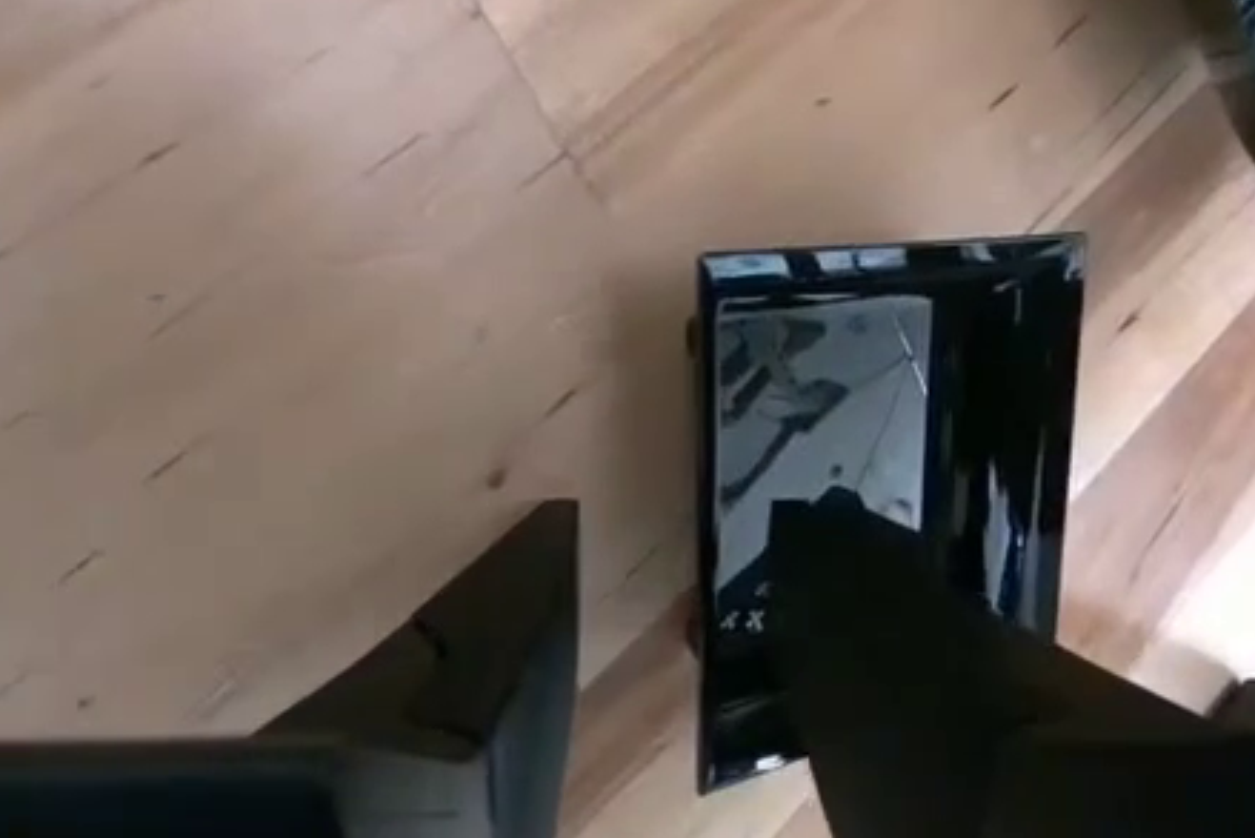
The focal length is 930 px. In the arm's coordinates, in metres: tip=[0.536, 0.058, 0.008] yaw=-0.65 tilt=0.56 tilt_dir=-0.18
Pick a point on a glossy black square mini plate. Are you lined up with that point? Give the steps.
Glossy black square mini plate: at (881, 350)
Where the gripper would land: (687, 531)
Gap right in the image ≈ 0.023 m
Gap up in the image ≈ 0.020 m
Image right, in the arm's axes = (cos(yaw), sin(yaw)) = (cos(-0.65), sin(-0.65)) = (0.796, -0.605)
Image up, in the arm's axes = (-sin(yaw), cos(yaw)) = (0.605, 0.796)
Move = gap right × image right + gap up × image up = 0.023 × (0.796, -0.605) + 0.020 × (0.605, 0.796) = (0.030, 0.002) m
Goal = tip + move = (0.536, 0.058) + (0.030, 0.002) = (0.566, 0.060) m
Length of the move = √(0.030² + 0.002²) = 0.030 m
Lined up (within 0.02 m)? 0.030 ≥ 0.02, so no
